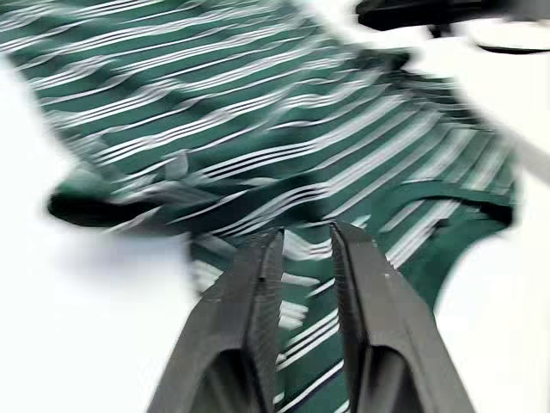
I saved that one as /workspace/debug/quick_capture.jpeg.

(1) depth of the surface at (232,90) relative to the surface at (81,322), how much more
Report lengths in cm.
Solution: 10.7 cm farther.
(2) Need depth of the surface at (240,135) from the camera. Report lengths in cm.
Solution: Somewhere near 20.6 cm.
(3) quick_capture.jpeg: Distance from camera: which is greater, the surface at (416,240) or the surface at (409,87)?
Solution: The surface at (409,87) lies farther out.
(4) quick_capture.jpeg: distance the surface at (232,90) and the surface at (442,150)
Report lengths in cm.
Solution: I get 21.4 cm.
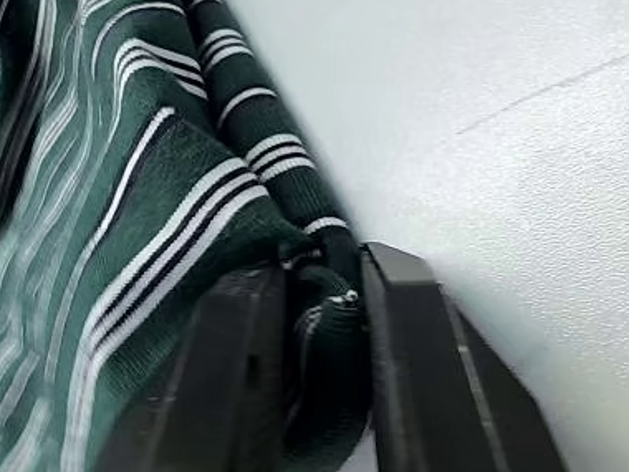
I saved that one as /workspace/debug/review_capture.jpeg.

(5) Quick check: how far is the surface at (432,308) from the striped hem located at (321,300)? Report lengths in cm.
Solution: They're about 2.4 cm apart.
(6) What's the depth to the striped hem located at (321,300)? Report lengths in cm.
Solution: Somewhere near 9.1 cm.
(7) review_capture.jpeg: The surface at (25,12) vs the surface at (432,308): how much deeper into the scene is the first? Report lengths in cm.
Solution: The surface at (25,12) is farther by 14.1 cm.
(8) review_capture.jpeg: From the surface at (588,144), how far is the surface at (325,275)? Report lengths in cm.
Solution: approx 5.0 cm
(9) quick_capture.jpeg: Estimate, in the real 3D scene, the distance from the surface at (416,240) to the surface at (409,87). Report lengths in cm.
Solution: Looks like 20.4 cm.
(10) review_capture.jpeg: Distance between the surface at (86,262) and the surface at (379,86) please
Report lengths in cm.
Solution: That's roughly 7.9 cm.
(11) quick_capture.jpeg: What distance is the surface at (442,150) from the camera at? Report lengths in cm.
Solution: Approximately 26.3 cm.
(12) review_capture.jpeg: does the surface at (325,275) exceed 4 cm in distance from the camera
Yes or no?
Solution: yes
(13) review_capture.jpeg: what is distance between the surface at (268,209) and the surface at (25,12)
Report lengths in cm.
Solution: About 18.6 cm.
